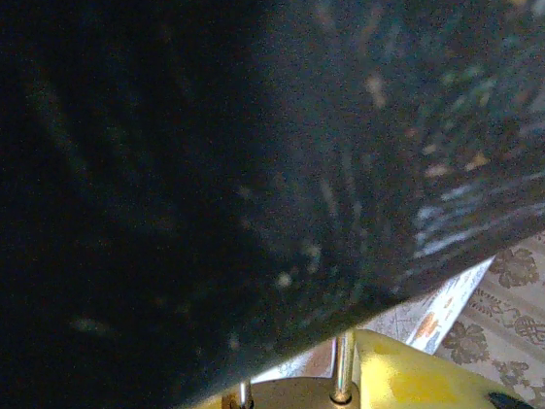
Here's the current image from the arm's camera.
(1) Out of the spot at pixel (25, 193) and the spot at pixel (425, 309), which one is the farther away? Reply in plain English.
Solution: When the spot at pixel (25, 193) and the spot at pixel (425, 309) are compared by camera distance, the farther is the spot at pixel (425, 309).
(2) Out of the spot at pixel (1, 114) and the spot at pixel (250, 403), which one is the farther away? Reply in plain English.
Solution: When the spot at pixel (1, 114) and the spot at pixel (250, 403) are compared by camera distance, the farther is the spot at pixel (250, 403).
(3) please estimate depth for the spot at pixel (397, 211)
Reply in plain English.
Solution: The photo places the spot at pixel (397, 211) at a depth of 5.6 cm.
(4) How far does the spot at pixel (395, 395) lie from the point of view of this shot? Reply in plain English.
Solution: In this image, the depth of the spot at pixel (395, 395) is roughly 6.4 cm.
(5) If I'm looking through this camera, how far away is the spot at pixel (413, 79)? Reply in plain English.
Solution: As far as I can tell, the spot at pixel (413, 79) is 4.8 cm from the camera.
